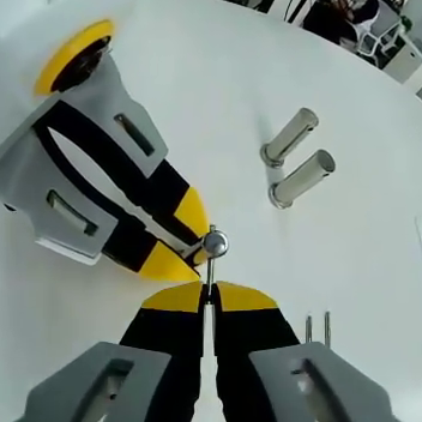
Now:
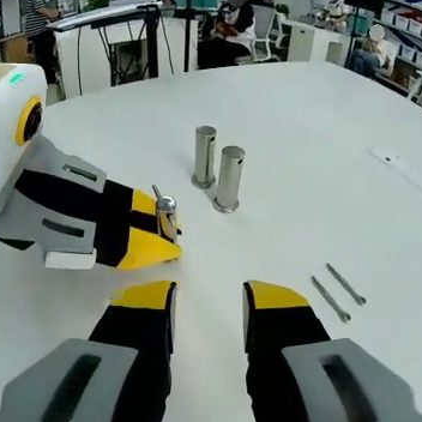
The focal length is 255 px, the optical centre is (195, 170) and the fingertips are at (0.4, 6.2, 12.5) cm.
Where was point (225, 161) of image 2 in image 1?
[311, 163]
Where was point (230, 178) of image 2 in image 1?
[305, 181]
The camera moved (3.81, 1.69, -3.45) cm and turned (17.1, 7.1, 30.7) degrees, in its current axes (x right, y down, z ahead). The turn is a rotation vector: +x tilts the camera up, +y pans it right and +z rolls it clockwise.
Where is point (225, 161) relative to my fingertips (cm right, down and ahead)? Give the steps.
Match in image 1: (311, 163)
Lens distortion: too large to triangulate
Depth ≈ 21.4 cm
Right of the camera = (x − centre x) × depth / focal length = (225 − 195) × 21.4 / 255 = 2.5 cm
Down from the camera = (y − centre y) × depth / focal length = (161 − 170) × 21.4 / 255 = -0.8 cm
From the fingertips = (right, down, depth) − fingertips = (2.5, -0.8, 21.4) − (0.4, 6.2, 12.5) = (2.1, -7.0, 8.9) cm
Between the fingers? no
